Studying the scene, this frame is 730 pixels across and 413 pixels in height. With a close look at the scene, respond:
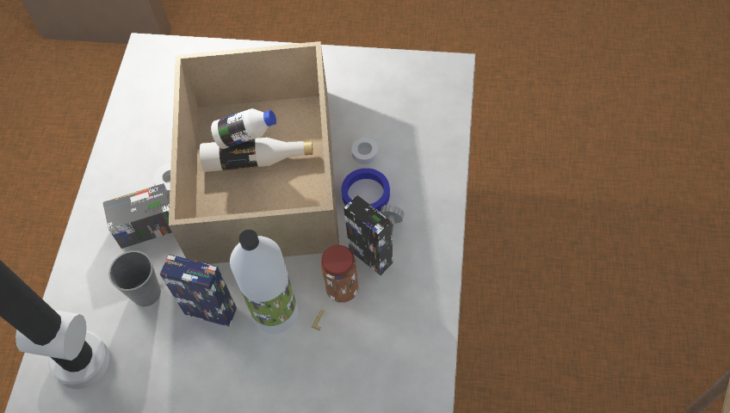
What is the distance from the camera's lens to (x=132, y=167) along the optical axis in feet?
5.712

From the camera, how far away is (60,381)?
1.478m

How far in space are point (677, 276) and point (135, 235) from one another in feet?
5.021

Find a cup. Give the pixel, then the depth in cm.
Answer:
(133, 275), 157.6 cm

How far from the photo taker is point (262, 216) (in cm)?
147.2

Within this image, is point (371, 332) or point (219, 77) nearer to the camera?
point (371, 332)

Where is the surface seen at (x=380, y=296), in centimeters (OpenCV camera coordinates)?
(2.9, 17.4, 156.9)

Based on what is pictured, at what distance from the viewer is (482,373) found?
7.237 ft

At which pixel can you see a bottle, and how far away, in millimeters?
[250,154], 1677 millimeters

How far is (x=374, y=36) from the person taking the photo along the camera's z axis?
2.812 metres

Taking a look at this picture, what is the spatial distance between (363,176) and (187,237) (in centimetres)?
39.3

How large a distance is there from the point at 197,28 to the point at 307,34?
0.394m

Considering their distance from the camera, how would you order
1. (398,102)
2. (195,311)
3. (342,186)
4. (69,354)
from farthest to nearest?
1. (398,102)
2. (342,186)
3. (195,311)
4. (69,354)

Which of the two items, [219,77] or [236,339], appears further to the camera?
[219,77]

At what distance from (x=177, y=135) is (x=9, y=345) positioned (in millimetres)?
1113

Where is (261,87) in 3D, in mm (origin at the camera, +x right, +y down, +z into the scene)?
(-226, -259, 1767)

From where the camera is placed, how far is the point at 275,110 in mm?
1796

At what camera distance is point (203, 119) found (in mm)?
1792

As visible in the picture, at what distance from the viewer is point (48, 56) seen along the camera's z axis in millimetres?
2830
